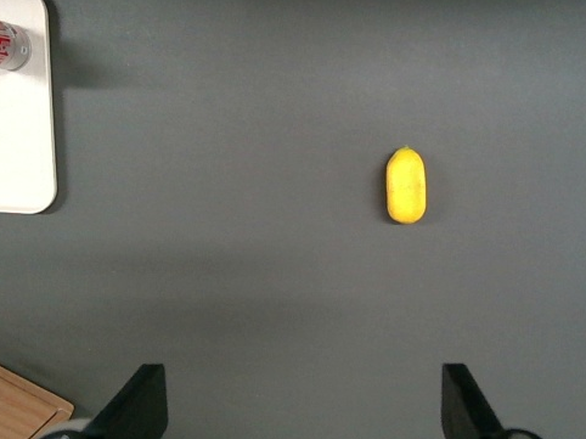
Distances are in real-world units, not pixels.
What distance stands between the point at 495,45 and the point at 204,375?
54.5 centimetres

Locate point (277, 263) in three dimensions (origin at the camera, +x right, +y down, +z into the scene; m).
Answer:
(-0.018, 0.054, 0.590)

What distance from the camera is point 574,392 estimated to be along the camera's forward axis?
1.950 ft

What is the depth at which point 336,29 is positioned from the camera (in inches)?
20.89

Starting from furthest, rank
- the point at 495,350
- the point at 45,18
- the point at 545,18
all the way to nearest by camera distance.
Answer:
the point at 495,350, the point at 45,18, the point at 545,18

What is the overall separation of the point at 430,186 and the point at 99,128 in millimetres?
404

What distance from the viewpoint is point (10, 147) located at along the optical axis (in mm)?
587

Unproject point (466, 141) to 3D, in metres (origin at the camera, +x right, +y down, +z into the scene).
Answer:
(0.206, -0.093, 0.543)

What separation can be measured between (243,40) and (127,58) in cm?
13.9

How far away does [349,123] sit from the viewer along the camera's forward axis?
1.803ft

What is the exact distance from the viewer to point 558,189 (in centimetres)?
54.5

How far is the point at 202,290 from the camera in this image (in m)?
0.604

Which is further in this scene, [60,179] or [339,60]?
[60,179]

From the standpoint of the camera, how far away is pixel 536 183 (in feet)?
1.790

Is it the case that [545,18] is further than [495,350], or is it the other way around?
[495,350]

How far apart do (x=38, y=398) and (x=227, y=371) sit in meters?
0.244

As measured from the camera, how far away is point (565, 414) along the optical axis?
1.973 feet

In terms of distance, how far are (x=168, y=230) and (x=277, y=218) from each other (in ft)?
0.449

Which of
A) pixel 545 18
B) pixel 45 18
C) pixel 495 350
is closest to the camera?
pixel 545 18

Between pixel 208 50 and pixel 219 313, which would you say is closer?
pixel 208 50

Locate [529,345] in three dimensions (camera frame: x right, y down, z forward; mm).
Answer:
(306, 164, 586)

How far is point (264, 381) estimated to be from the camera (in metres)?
0.622

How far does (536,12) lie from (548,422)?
0.524 m
